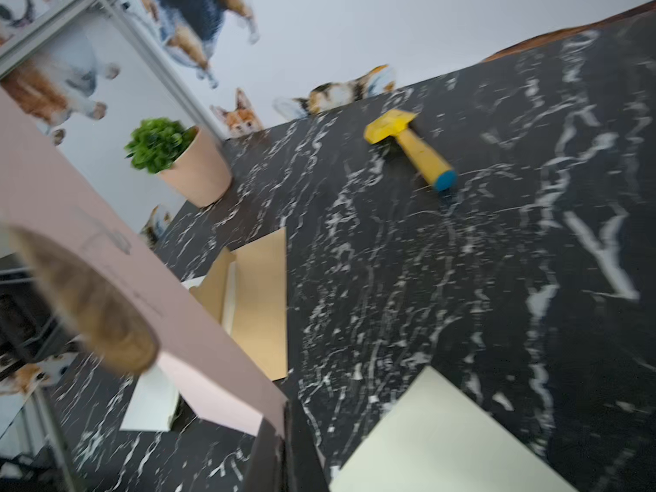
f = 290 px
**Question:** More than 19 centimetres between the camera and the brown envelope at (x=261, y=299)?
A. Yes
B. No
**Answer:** A

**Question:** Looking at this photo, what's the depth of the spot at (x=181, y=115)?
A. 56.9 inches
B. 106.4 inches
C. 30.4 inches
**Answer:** C

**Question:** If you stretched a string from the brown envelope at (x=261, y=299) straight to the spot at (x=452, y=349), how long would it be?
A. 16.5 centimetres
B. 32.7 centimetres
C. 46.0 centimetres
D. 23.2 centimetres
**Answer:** D

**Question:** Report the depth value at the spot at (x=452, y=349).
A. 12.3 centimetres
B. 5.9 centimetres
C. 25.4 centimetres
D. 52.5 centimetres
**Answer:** C

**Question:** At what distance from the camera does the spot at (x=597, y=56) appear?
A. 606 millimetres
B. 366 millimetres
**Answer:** B

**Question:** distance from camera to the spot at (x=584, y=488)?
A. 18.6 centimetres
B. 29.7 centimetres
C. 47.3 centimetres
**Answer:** A

